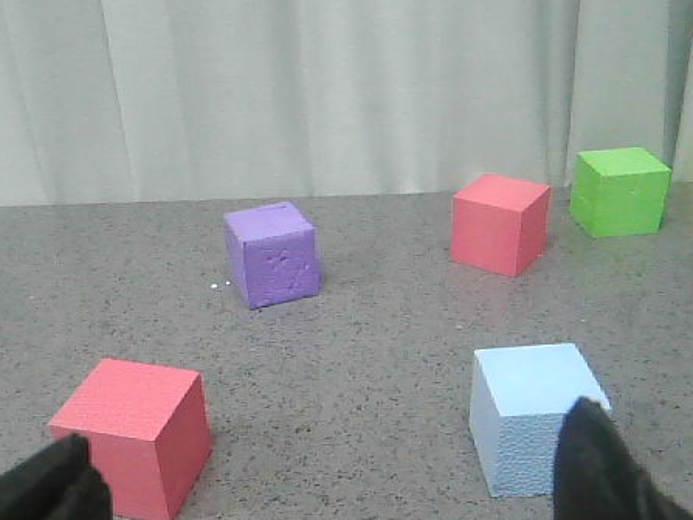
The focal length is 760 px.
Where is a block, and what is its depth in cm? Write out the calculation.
Pixel: (140, 413)
Edge pixels: (49, 428), (210, 451)
Apparent size = sqrt((210 - 49)**2 + (451 - 428)**2) = 163 px
Real size ~ 9.4 cm
Depth = focal length * real size / apparent size = 760 * 9.4 / 163 = 43.8 cm
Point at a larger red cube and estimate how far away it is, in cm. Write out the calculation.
Pixel: (501, 211)
Edge pixels: (495, 272), (503, 176)
Apparent size = sqrt((503 - 495)**2 + (272 - 176)**2) = 96 px
Real size ~ 8.2 cm
Depth = focal length * real size / apparent size = 760 * 8.2 / 96 = 64.9 cm
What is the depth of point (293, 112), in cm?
74.2
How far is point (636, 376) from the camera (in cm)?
51.3
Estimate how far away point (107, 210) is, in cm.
77.1
